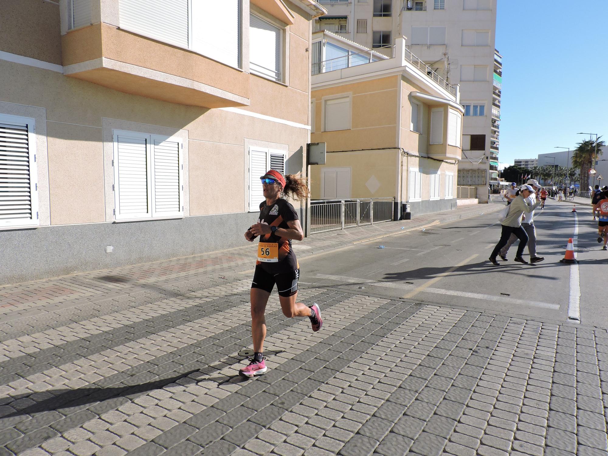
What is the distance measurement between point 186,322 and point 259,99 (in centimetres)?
847

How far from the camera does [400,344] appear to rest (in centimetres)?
479

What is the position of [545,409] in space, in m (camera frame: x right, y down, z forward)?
(1.92, 1.43, 3.40)

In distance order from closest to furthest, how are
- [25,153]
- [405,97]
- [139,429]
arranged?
1. [139,429]
2. [25,153]
3. [405,97]

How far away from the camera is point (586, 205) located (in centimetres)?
3997

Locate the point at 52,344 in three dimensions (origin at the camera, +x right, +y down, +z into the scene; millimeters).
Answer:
(-2761, 1278, 4723)

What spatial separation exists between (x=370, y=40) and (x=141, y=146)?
44.4 m

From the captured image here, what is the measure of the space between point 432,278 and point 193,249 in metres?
5.77

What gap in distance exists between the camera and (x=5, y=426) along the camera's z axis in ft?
10.0

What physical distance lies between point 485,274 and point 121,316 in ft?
22.3

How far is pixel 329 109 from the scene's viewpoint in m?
24.1

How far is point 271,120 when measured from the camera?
42.6ft

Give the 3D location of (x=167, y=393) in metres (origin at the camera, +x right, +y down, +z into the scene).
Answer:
(-1.15, 1.38, 3.60)

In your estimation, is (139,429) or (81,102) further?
(81,102)

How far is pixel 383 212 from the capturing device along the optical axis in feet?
67.4

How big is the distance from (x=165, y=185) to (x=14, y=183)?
314cm

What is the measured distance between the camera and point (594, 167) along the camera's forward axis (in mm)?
44344

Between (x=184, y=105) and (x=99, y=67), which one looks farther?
(x=184, y=105)

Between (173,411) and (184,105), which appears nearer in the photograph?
(173,411)

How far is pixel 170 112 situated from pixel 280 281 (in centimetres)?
720

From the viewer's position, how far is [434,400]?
3.52 m

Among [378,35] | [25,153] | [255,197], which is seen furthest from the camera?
[378,35]

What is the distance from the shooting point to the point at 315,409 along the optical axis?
3.38m
